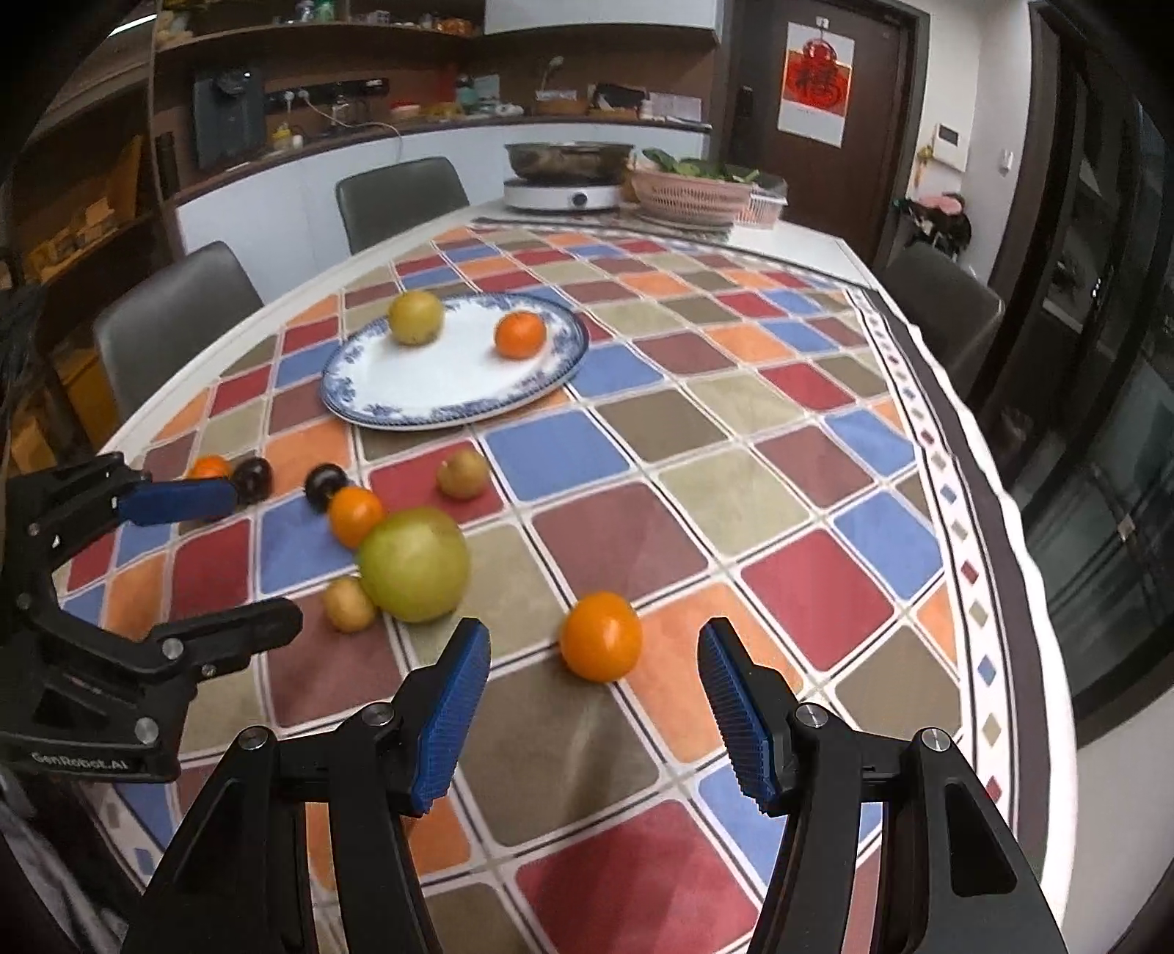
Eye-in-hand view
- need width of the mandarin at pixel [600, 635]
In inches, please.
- 1.3 in
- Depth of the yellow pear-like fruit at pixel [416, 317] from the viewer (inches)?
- 12.8 in
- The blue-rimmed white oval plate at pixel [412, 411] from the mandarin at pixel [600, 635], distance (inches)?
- 7.9 in
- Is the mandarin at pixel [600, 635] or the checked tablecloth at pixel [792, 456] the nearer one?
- The mandarin
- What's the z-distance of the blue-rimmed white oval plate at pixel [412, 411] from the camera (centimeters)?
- 27.6 cm
